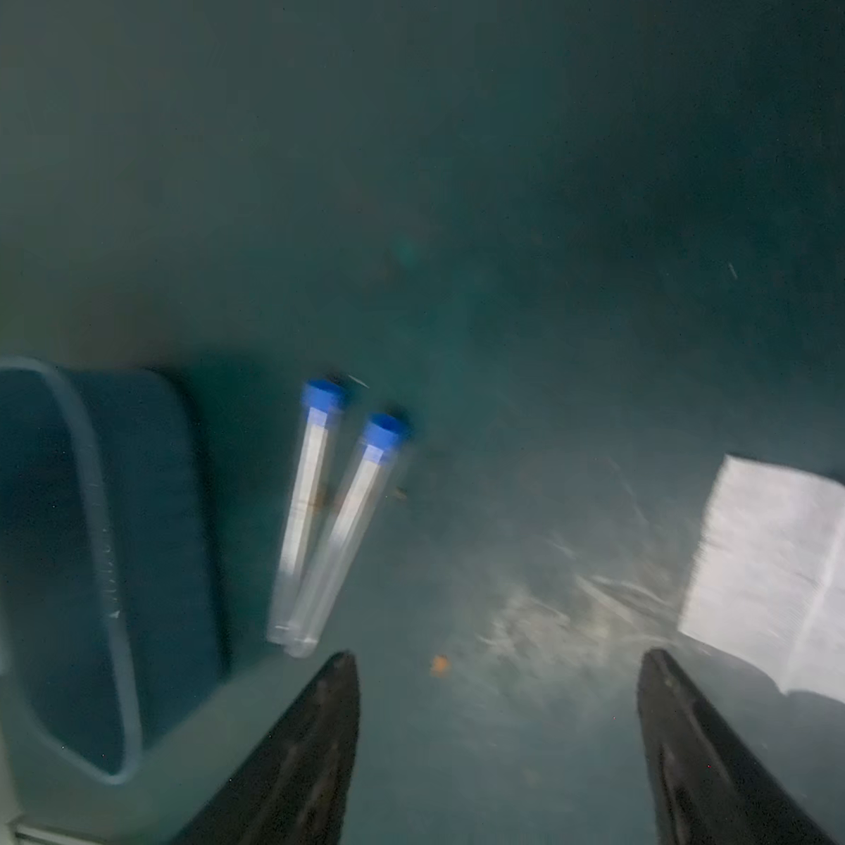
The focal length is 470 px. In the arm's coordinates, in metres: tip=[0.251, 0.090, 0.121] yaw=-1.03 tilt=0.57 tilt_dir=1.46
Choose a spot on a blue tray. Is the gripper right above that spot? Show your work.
Blue tray: pixel (105, 543)
Going straight down, the gripper lands at: (615, 511)
Error right in the picture ≈ -0.256 m
Error up in the picture ≈ -0.036 m
Picture right, in the arm's axes = (cos(yaw), sin(yaw)) = (cos(-1.03), sin(-1.03)) = (0.515, -0.857)
Picture up, in the arm's axes = (-sin(yaw), cos(yaw)) = (0.857, 0.515)
Move = error right · picture right + error up · picture up = -0.256 · (0.515, -0.857) + (-0.036) · (0.857, 0.515) = (-0.163, 0.201) m
Target = tip + move = (0.251, 0.090) + (-0.163, 0.201) = (0.088, 0.291) m
Length of the move = √((-0.163)² + 0.201²) = 0.259 m
Lined up (within 0.02 m)? 0.259 ≥ 0.02, so no
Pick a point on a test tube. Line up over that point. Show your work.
Test tube: pixel (383, 435)
Going straight down, the gripper lands at: (615, 511)
Error right in the picture ≈ -0.114 m
Error up in the picture ≈ 0.022 m
Picture right, in the arm's axes = (cos(yaw), sin(yaw)) = (cos(-1.03), sin(-1.03)) = (0.515, -0.857)
Picture up, in the arm's axes = (-sin(yaw), cos(yaw)) = (0.857, 0.515)
Move = error right · picture right + error up · picture up = -0.114 · (0.515, -0.857) + 0.022 · (0.857, 0.515) = (-0.040, 0.109) m
Target = tip + move = (0.251, 0.090) + (-0.040, 0.109) = (0.211, 0.199) m
Length of the move = √((-0.040)² + 0.109²) = 0.116 m
Lined up before moving (within 0.02 m)? 0.116 ≥ 0.02, so no
